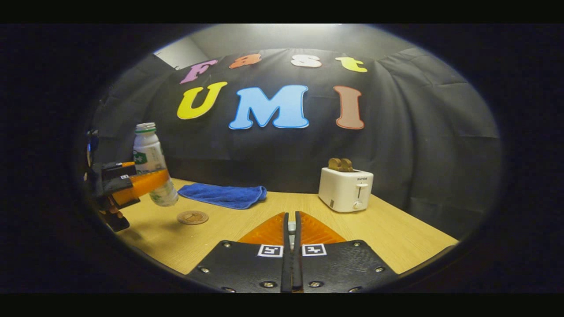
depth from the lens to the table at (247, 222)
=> 326 mm.
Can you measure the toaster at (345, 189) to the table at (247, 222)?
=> 287 mm.
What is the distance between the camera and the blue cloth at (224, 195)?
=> 460 mm.
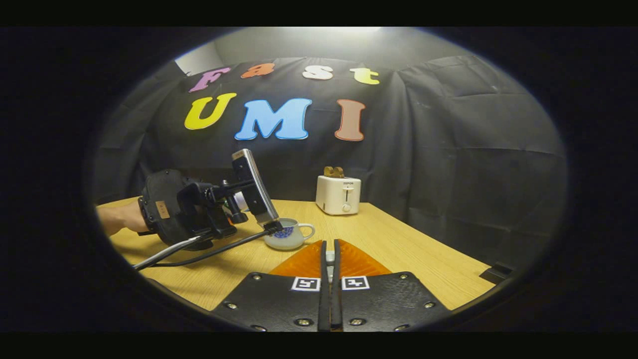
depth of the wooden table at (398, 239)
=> 336 mm.
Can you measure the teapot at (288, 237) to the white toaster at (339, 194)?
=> 268 mm.
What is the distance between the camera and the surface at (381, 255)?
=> 264 mm.
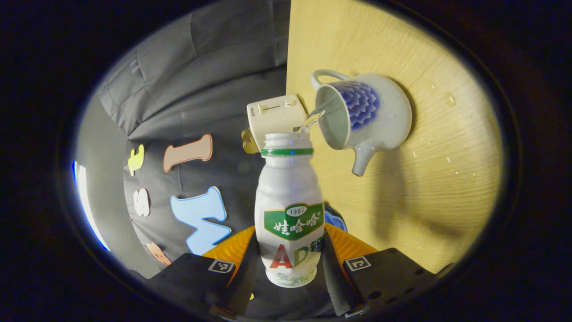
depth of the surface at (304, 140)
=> 90 mm.
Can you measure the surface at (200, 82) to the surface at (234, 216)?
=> 721 mm.
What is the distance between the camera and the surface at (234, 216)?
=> 523 mm.
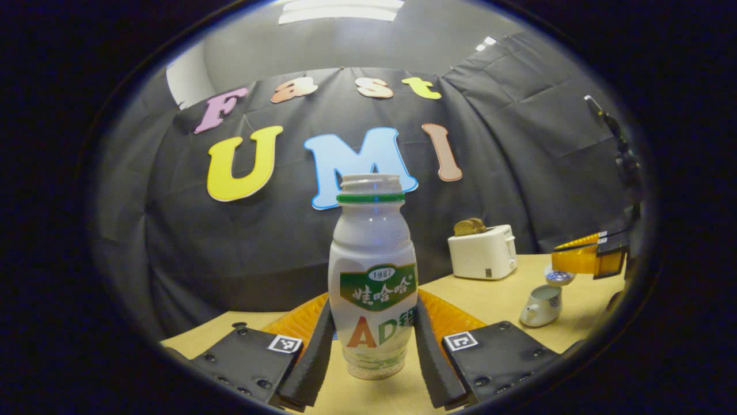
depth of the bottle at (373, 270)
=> 89 mm.
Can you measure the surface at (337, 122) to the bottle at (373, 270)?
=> 775 mm.
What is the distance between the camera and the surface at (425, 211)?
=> 664 mm.
